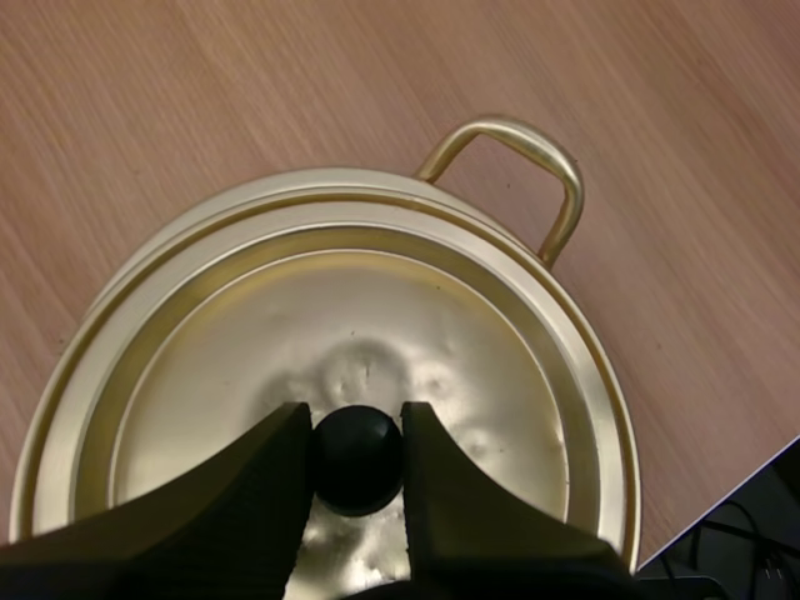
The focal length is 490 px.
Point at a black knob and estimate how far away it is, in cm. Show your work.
Location: (359, 463)
Endpoints: (356, 405), (356, 516)
Size in the image = 516 - 405 = 111 px
Physical size: about 2.7 cm
Depth = focal length * physical size / size in the image = 490 * 2.7 / 111 = 11.9 cm
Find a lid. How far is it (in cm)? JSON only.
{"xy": [374, 313], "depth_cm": 15.7}
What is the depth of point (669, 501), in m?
0.224
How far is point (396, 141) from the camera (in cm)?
24.5
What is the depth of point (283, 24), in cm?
25.1
